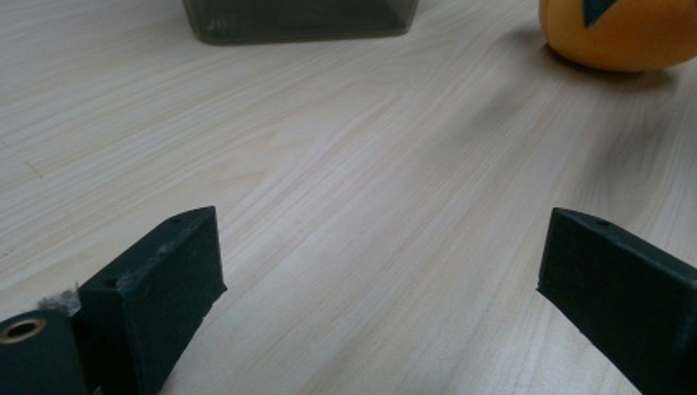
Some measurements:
(1) Report the depth value at the surface at (x=246, y=183). Roughly is fine. Answer in a sentence.
Solution: The surface at (x=246, y=183) is at a depth of 8 inches.
(2) Report the depth value at the surface at (x=682, y=219). Roughly is fine. Answer in a sentence.
Solution: The surface at (x=682, y=219) is at a depth of 8 inches.
(3) Report the depth value at the surface at (x=160, y=188). Roughly is fine. Answer in a sentence.
Solution: The surface at (x=160, y=188) is at a depth of 7 inches.
(4) Report the depth value at the surface at (x=621, y=355). Roughly is fine. Answer in a sentence.
Solution: The surface at (x=621, y=355) is at a depth of 3 inches.
(5) Report the depth value at the surface at (x=350, y=190). Roughly is fine. Answer in a sentence.
Solution: The surface at (x=350, y=190) is at a depth of 8 inches.
(6) Report the depth value at the surface at (x=375, y=78). Roughly is fine. Answer in a sentence.
Solution: The surface at (x=375, y=78) is at a depth of 11 inches.
(7) Find the real distance, not the image one, between the surface at (x=375, y=78) and the surface at (x=682, y=219). Roughly is fine. Answer in a sentence.
Solution: The vector from the surface at (x=375, y=78) to the surface at (x=682, y=219) has a length of 8 inches.
